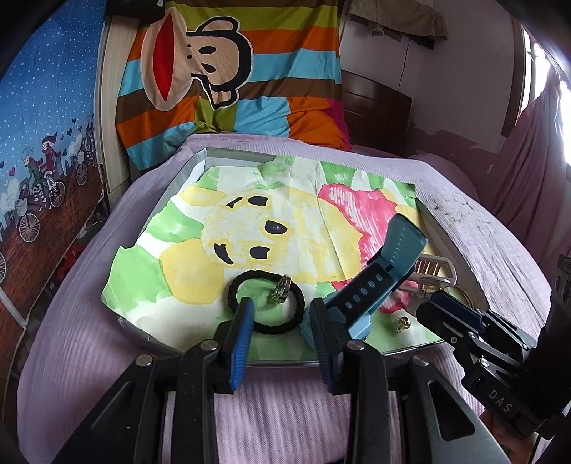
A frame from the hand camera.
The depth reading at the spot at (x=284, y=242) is 8.2 inches.
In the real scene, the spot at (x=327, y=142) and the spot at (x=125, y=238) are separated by 41.9 inches, point to point.
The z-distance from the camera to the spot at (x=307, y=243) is 8.4 inches.
